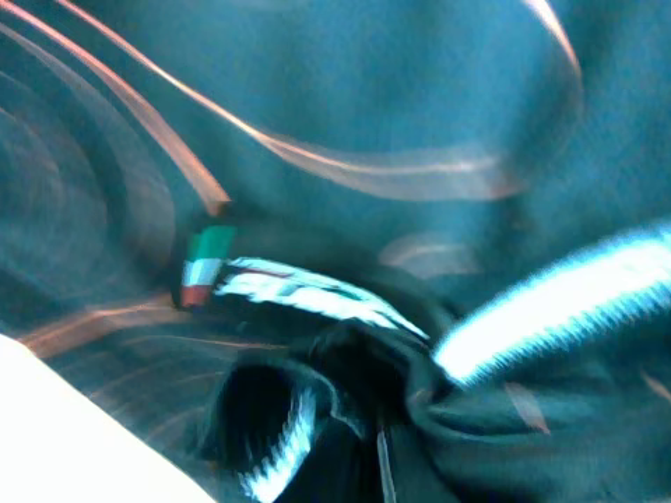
In camera coordinates, the point at <74, 115> has a depth of 122 mm.
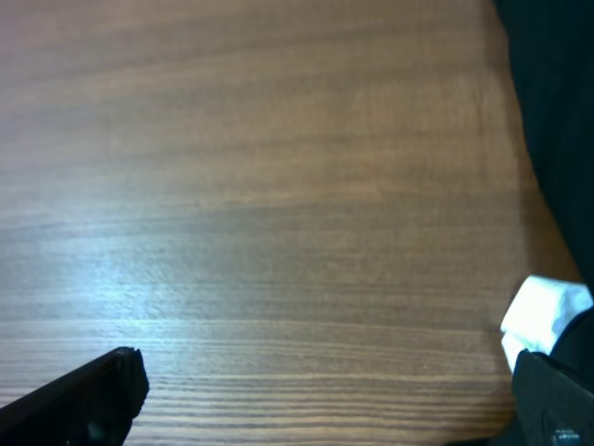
In camera coordinates, the point at <350, 345> has a depth of 257 mm.
